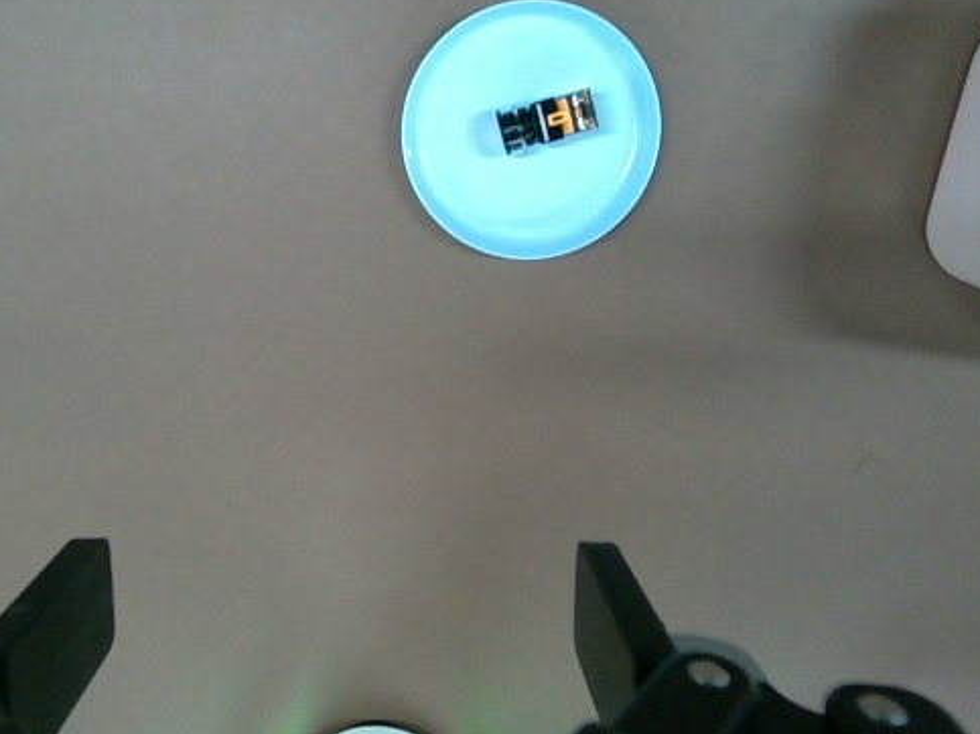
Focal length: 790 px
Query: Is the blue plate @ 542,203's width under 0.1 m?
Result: No
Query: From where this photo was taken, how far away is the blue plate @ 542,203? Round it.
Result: About 59 cm
